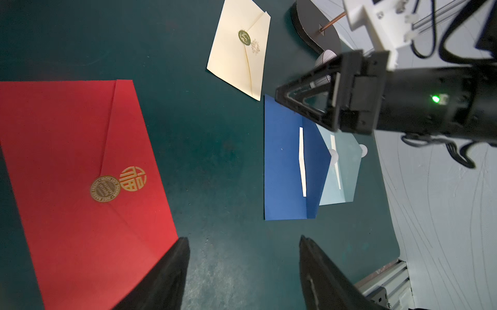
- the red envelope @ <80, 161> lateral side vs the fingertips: Left.
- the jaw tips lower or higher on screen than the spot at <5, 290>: Higher.
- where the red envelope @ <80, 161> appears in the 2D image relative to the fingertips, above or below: Above.
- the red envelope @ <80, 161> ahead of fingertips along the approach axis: 3.4in.
